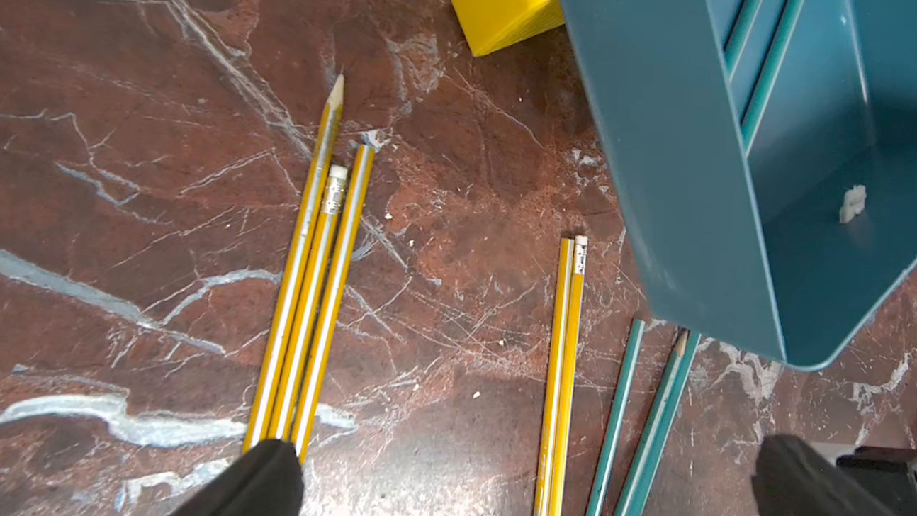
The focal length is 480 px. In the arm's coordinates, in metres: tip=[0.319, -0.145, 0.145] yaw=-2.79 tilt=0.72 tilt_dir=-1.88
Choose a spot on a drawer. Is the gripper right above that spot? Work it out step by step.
Drawer: pixel (658, 137)
Going straight down, the gripper lands at: (384, 334)
Error right in the picture ≈ 0.059 m
Error up in the picture ≈ 0.070 m
Picture right, in the arm's axes = (cos(yaw), sin(yaw)) = (cos(-2.79), sin(-2.79)) = (-0.939, -0.344)
Picture up, in the arm's axes = (-sin(yaw), cos(yaw)) = (0.344, -0.939)
Move = error right × picture right + error up × picture up = 0.059 × (-0.939, -0.344) + 0.070 × (0.344, -0.939) = (-0.031, -0.086) m
Goal = tip + move = (0.319, -0.145) + (-0.031, -0.086) = (0.288, -0.231) m
Length of the move = √((-0.031)² + (-0.086)²) = 0.091 m
Lined up (within 0.02 m)? 0.091 ≥ 0.02, so no
